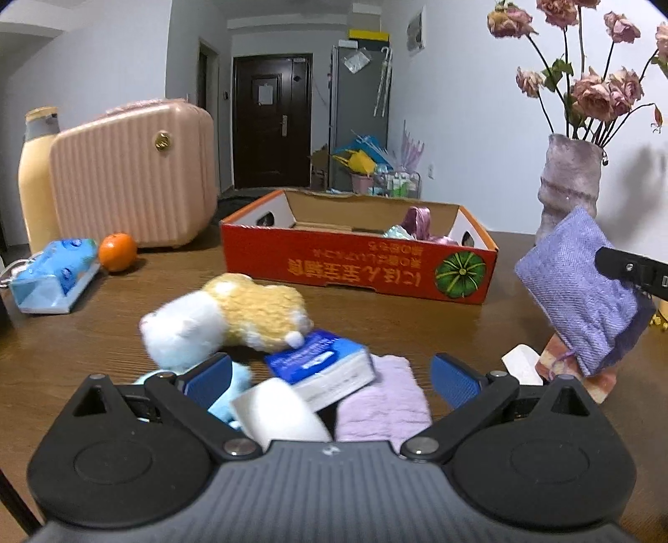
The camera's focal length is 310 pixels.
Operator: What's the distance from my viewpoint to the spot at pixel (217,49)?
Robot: 303.4 cm
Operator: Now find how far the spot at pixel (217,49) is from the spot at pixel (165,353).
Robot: 437.8 cm
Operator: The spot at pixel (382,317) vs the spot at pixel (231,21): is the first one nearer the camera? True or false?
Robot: True
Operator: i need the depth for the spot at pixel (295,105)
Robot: 412.3 cm
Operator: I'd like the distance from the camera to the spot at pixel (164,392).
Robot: 8.0 cm
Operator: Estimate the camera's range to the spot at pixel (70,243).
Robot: 33.7 cm
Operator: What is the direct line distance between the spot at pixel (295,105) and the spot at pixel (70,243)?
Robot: 455.2 cm
